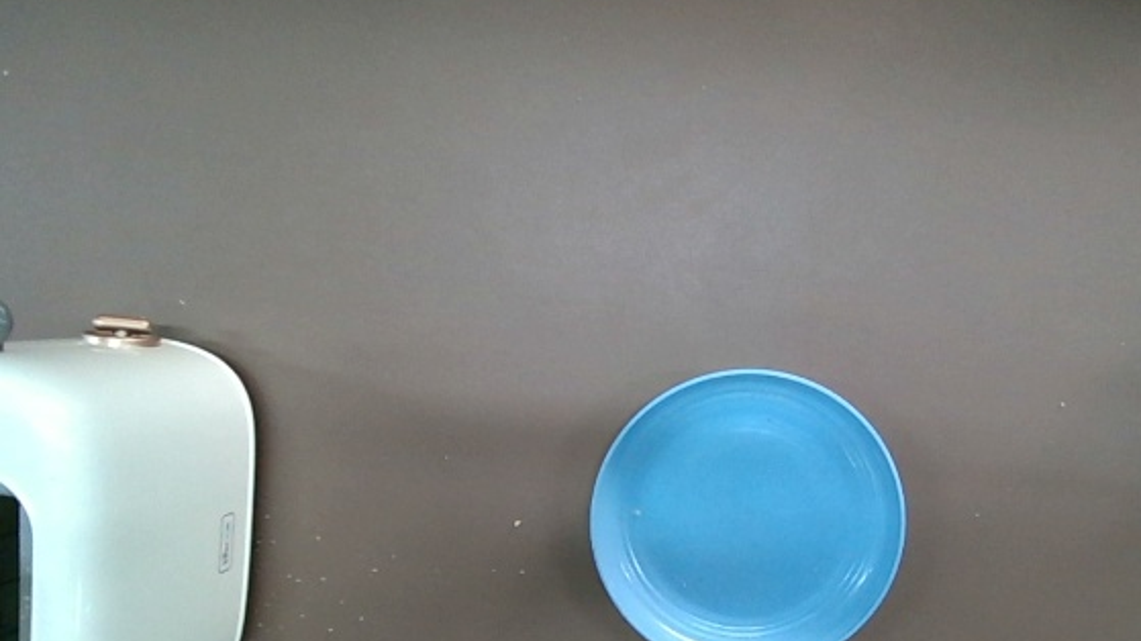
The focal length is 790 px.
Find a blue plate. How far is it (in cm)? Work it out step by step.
Location: (750, 513)
Opposite edges: (638, 630), (856, 412)
Size in pixels = sqrt((856 - 638)**2 + (630 - 412)**2) = 308 px
Physical size ~ 19.8 cm
Depth = focal length * physical size / size in pixels = 790 * 19.8 / 308 = 50.8 cm
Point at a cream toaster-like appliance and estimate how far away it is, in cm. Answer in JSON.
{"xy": [125, 421], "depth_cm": 39.0}
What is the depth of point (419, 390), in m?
0.515
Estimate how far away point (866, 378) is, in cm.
51.1
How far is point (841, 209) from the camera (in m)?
0.495
